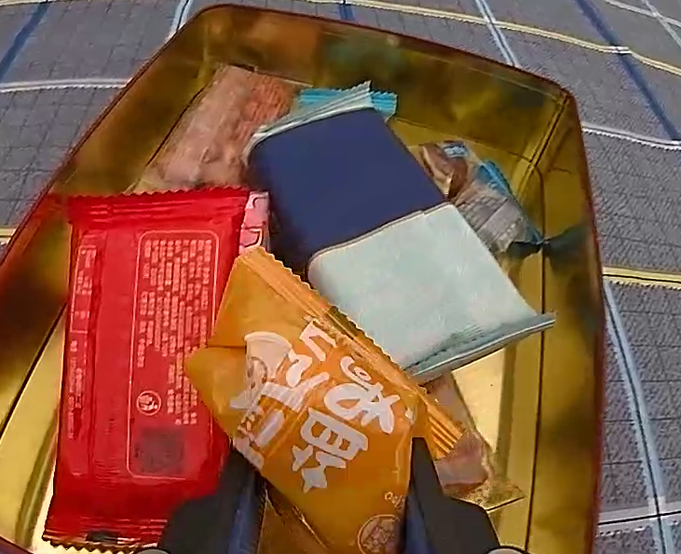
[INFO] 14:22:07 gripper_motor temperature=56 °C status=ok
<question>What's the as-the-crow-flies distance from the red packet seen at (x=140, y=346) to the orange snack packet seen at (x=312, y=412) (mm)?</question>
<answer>~85 millimeters</answer>
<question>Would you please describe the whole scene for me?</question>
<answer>A shiny gold container holds several wrapped packets, including a red one, an orange one with white writing, and a dark blue and pale green one. It rests on a grey surface patterned with blue, white and yellow lines. Dark gripper fingers reach in from the bottom edge, next to the orange packet.</answer>
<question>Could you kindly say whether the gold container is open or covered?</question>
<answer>The gold container is open at the top.</answer>
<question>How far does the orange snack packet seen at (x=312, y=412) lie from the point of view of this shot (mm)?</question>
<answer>~95 millimeters</answer>
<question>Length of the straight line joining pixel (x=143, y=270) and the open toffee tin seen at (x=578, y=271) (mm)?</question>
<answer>~145 millimeters</answer>
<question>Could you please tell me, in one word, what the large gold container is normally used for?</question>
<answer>Storage</answer>
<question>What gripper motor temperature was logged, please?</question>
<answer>56 °C</answer>
